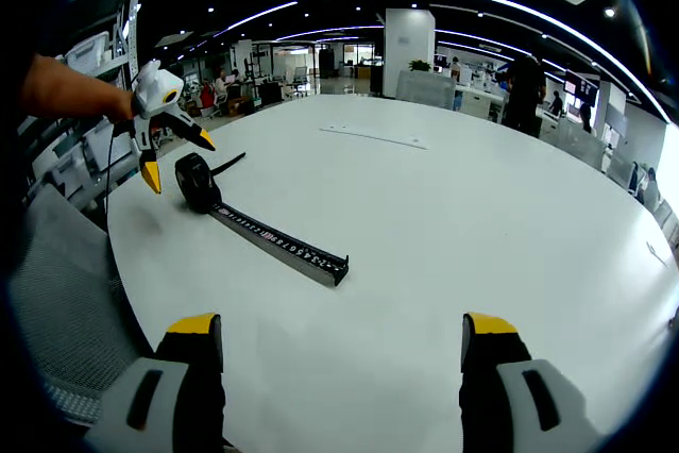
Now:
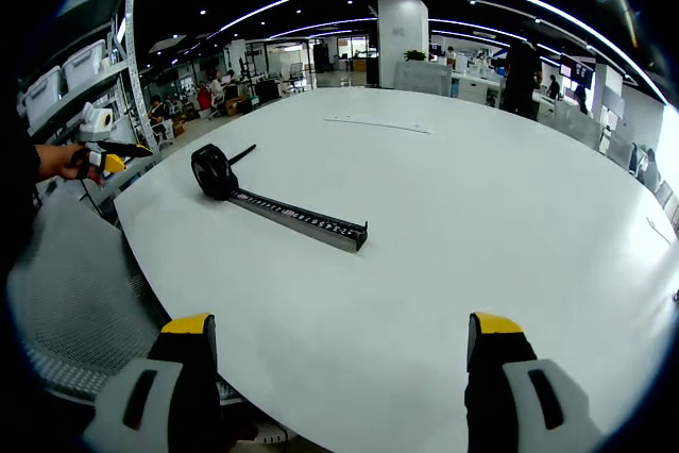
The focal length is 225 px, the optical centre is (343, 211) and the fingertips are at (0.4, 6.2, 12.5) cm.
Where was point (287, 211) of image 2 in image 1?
[266, 233]
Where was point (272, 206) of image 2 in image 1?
[251, 226]
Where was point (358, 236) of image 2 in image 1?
[337, 271]
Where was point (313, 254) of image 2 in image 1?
[292, 284]
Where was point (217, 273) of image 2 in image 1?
[191, 295]
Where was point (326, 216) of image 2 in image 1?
[305, 243]
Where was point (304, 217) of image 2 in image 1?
[282, 242]
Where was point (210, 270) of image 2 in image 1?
[185, 290]
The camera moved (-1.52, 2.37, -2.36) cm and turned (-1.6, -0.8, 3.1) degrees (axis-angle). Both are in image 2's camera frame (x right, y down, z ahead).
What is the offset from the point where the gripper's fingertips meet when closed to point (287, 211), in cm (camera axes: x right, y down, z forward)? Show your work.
In image 1: (266, 233)
Lens distortion: small
Corrected for the turn = (266, 233) rotated by (1.6, 0.8, -3.1) degrees = (271, 231)
Parallax in y = 231 - 211 = 20 px
Pixels from centre = 231 - 211 = 20 px
Depth = (focal length × move down - pixels from centre × move ahead) / parallax = (225 × 2.37 - 20 × (-2.36)) / 20 = (533.25 - (-47.2)) / 20 = 580.45 / 20 = 29.0 cm
Right of the camera ≈ -7.4 cm
Down from the camera ≈ -0.1 cm
Offset = (right, down, depth) - fingertips = (-7.4, -0.1, 29.0) - (0.4, 6.2, 12.5) = (-7.8, -6.3, 16.5) cm
Is that point where the fingertips would close? no
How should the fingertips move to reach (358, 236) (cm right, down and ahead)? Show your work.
In image 1: (337, 271)
Lens distortion: small
Corrected for the turn = (337, 271) rotated by (1.6, 0.8, -3.1) degrees = (343, 264)
Parallax in y = 264 - 236 = 28 px
Pixels from centre = 264 - 211 = 53 px
Depth = (focal length × move down - pixels from centre × move ahead) / parallax = (225 × 2.37 - 53 × (-2.36)) / 28 = (533.25 - (-125.08)) / 28 = 658.33 / 28 = 23.5 cm
Right of the camera = (x - centre x) × depth / focal length = (358 - 343) × 23.5 / 225 = 1.6 cm
Down from the camera = (y - centre y) × depth / focal length = (236 - 211) × 23.5 / 225 = 2.6 cm
Offset = (right, down, depth) - fingertips = (1.6, 2.6, 23.5) - (0.4, 6.2, 12.5) = (1.2, -3.6, 11.0) cm
Is that point where the fingertips would close? no
